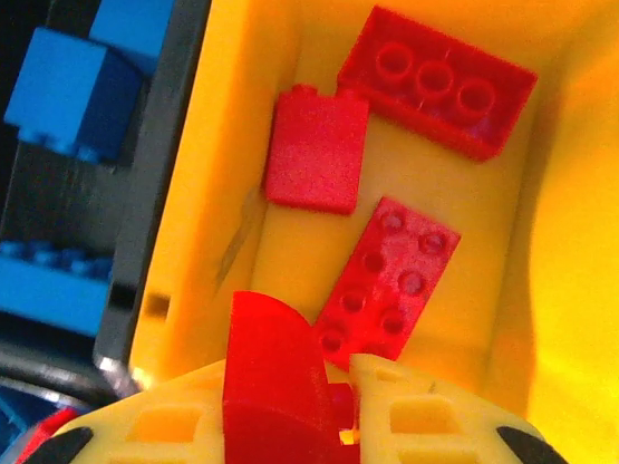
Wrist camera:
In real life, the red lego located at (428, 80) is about 2.5 inches long.
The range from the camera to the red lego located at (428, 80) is 6.2 inches.
